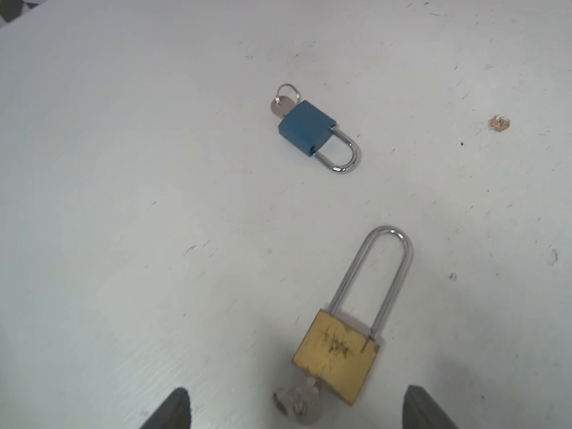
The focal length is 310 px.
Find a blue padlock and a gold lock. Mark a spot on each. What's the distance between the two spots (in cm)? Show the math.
Blue padlock: pixel (308, 127), depth ~ 17.9 cm
Gold lock: pixel (336, 353), depth ~ 13.4 cm
Gap in the image plane ~ 10.5 cm
Depth gap = 17.9 - 13.4 = 4.5 cm
Straight-line distance = sqrt(gap in the image plane**2 + depth gap**2) = sqrt(10.5**2 + 4.5**2) = 11.4 cm
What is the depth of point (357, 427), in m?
0.13
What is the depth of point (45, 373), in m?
0.16
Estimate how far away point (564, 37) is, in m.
0.19
